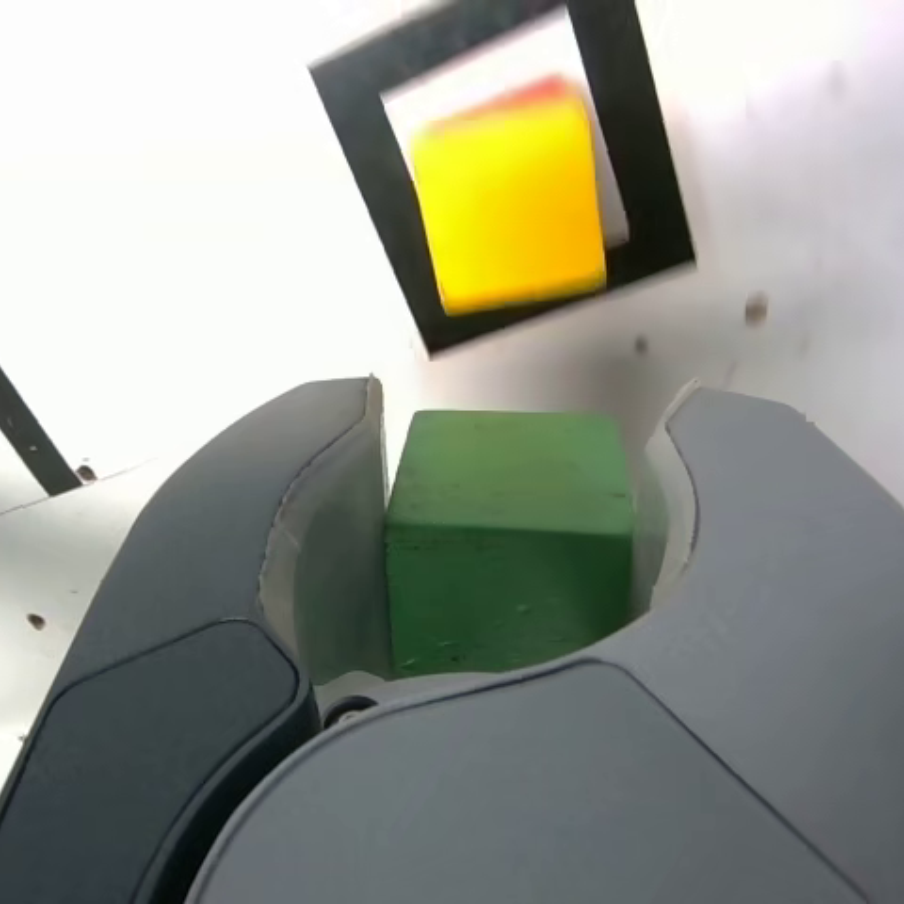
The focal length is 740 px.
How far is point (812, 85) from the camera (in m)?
0.217
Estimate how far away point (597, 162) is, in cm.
23.6
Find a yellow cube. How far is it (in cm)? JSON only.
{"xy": [511, 204], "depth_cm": 17.0}
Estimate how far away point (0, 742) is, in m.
0.435
